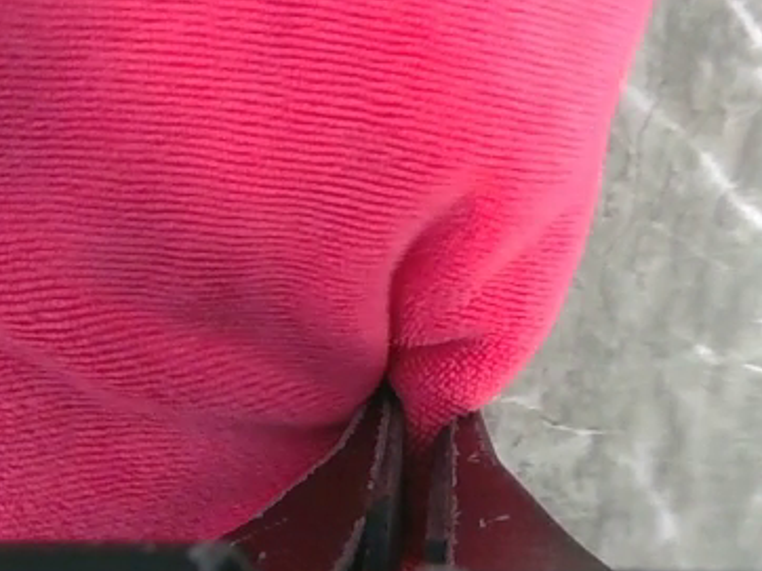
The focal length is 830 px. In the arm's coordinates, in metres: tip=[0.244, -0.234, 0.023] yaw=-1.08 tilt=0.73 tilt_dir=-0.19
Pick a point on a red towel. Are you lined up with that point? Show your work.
Red towel: at (203, 104)
Going straight down, the gripper lands at: (389, 369)
Gap right in the picture ≈ -0.039 m
Gap up in the picture ≈ 0.056 m
Picture right, in the arm's axes = (cos(yaw), sin(yaw)) = (cos(-1.08), sin(-1.08)) = (0.471, -0.882)
Picture up, in the arm's axes = (-sin(yaw), cos(yaw)) = (0.882, 0.471)
Move = gap right * picture right + gap up * picture up = -0.039 * (0.471, -0.882) + 0.056 * (0.882, 0.471) = (0.031, 0.061) m
Target = tip + move = (0.244, -0.234) + (0.031, 0.061) = (0.275, -0.173) m
Distance to move = sqrt(0.031^2 + 0.061^2) = 0.068 m
Lined up (within 0.02 m)? 0.068 >= 0.02, so no
